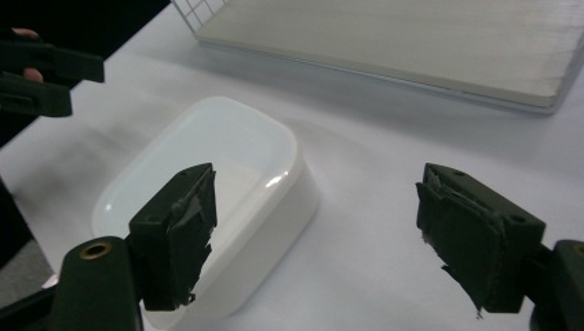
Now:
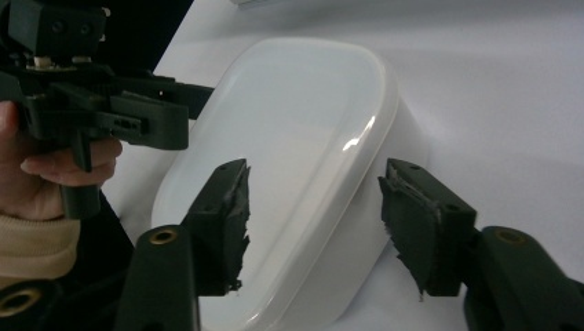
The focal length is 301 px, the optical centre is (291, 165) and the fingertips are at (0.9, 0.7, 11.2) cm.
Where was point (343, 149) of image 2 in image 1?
[266, 185]
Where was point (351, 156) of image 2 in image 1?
[270, 191]
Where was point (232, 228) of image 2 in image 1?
[183, 238]
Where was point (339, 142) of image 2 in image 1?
[264, 180]
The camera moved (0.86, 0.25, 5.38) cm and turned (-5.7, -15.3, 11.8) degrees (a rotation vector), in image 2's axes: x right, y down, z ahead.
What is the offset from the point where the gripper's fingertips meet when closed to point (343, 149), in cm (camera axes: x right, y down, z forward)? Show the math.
In image 1: (266, 185)
Lens distortion: small
Corrected for the turn = (266, 185) rotated by (5.7, 15.3, -11.8) degrees = (348, 151)
Disparity in x = 348 - 343 = 5 px, too small to triangulate
Depth ≈ 10.4 cm
Right of the camera = (x - centre x) * depth / focal length = (343 - 291) * 10.4 / 301 = 1.8 cm
Down from the camera = (y - centre y) * depth / focal length = (149 - 165) * 10.4 / 301 = -0.6 cm
Offset = (right, down, depth) - fingertips = (1.8, -0.6, 10.4) - (0.9, 0.7, 11.2) = (0.9, -1.3, -0.8) cm
Between the fingers? maybe
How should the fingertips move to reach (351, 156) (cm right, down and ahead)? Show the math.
In image 1: (270, 191)
Lens distortion: small
Corrected for the turn = (270, 191) rotated by (5.7, 15.3, -11.8) degrees = (353, 157)
Disparity in x = 353 - 351 = 2 px, too small to triangulate
Depth ≈ 10.2 cm
Right of the camera = (x - centre x) * depth / focal length = (351 - 291) * 10.2 / 301 = 2.0 cm
Down from the camera = (y - centre y) * depth / focal length = (156 - 165) * 10.2 / 301 = -0.3 cm
Offset = (right, down, depth) - fingertips = (2.0, -0.3, 10.2) - (0.9, 0.7, 11.2) = (1.1, -1.0, -1.0) cm
Between the fingers? maybe
